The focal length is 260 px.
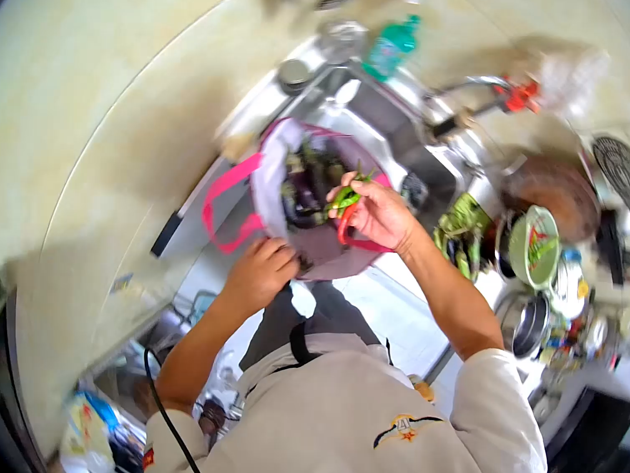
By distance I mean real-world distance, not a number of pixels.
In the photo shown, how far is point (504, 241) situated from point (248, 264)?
0.801 meters

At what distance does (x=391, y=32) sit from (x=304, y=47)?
27.6 cm

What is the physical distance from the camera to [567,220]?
0.511m

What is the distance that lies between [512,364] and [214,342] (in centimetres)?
44.3

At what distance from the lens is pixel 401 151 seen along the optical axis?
873 mm

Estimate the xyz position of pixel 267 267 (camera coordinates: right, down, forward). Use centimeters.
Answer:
(-7.1, 4.7, 37.8)

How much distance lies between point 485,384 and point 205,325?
0.400m

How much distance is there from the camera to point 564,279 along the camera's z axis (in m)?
0.621

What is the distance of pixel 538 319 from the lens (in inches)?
28.60

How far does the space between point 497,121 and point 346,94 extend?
1.481ft

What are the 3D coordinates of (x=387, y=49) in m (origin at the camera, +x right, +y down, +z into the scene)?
(0.192, -0.503, 0.538)

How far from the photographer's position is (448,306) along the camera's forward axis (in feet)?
1.118

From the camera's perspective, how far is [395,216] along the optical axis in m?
0.372

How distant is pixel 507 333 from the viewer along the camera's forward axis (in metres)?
0.670

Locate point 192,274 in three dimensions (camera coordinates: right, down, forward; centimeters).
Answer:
(-68.9, 22.0, 131.9)

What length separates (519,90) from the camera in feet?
1.182

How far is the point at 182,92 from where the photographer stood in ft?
1.109
